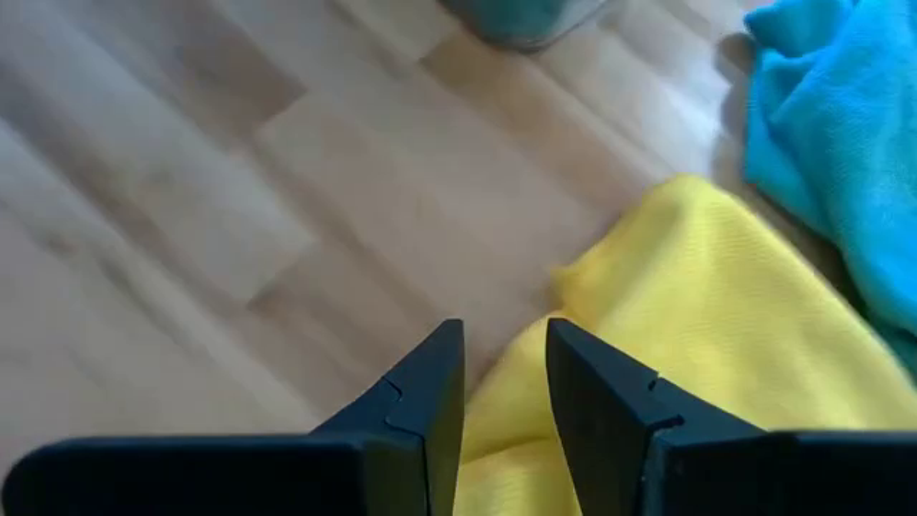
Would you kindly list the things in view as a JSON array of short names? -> ["gripper fingers", "yellow cloth", "blue cloth", "teal object", "wood-plank surface"]
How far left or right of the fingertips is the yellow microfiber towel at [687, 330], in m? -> right by 0.067 meters
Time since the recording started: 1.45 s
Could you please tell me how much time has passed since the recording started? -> 1.45 s
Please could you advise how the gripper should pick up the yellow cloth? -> Pinch a raised fold, then lift gently.
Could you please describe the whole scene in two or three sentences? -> A dark two-fingered gripper reaches in from the bottom of the view, over a yellow cloth lying on a light wood-plank surface. A bright blue cloth lies at the right, and part of a teal object with a pale edge shows at the top. The wooden surface to the left is clear.
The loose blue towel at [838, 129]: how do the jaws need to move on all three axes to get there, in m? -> right by 0.152 meters; up by 0.038 meters; forward by 0.113 meters
